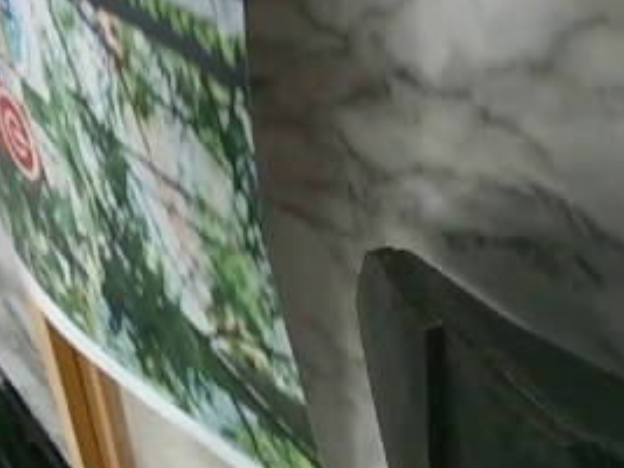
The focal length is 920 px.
Between the surface at column 414, row 382 and the surface at column 190, row 127, the more distant from the lens is the surface at column 190, row 127.
The real-world distance between the surface at column 501, row 50 and the surface at column 368, row 305 is approximately 5 centimetres.
The surface at column 89, row 57 and the surface at column 295, row 195 are 5 centimetres apart.
